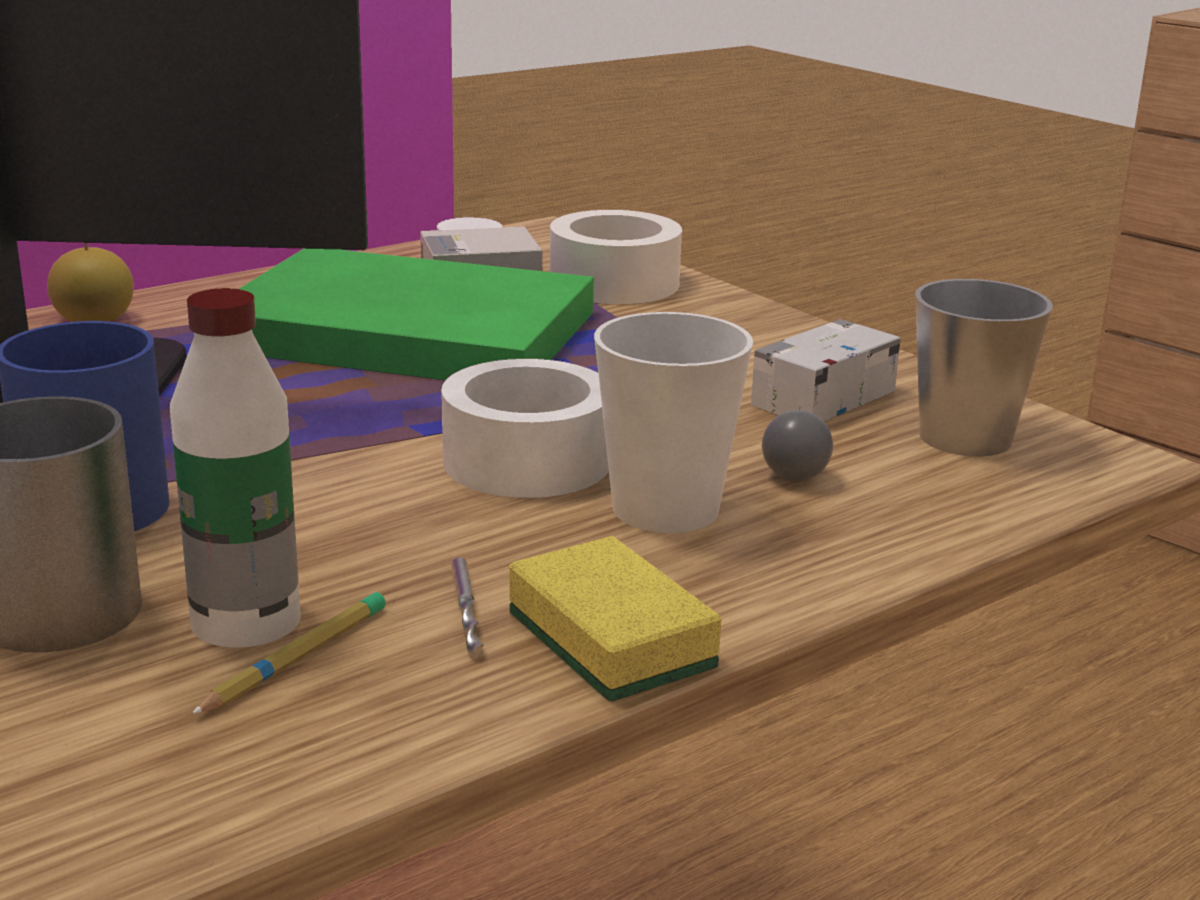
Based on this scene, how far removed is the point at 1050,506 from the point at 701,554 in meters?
0.22

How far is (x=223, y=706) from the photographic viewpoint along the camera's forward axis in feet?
2.29

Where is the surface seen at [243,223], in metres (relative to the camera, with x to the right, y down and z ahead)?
(-0.227, -0.144, 0.985)

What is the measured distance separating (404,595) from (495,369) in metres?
0.21

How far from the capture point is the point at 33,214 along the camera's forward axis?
984 mm

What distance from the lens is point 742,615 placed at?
2.582 ft

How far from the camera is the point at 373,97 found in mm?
1535

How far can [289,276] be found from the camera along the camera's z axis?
1.18 metres

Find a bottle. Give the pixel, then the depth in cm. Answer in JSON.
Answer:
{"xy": [234, 479], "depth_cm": 71.2}

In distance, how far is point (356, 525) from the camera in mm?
869

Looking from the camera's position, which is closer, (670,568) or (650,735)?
(650,735)

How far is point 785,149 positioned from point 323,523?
4.52 meters

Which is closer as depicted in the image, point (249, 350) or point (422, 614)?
point (249, 350)

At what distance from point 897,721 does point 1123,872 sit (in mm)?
369

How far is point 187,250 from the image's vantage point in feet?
4.82

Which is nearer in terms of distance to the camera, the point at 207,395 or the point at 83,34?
the point at 207,395

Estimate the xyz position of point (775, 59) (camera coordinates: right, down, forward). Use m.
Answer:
(0.772, -1.718, 6.807)

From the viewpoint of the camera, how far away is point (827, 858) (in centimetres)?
181.1
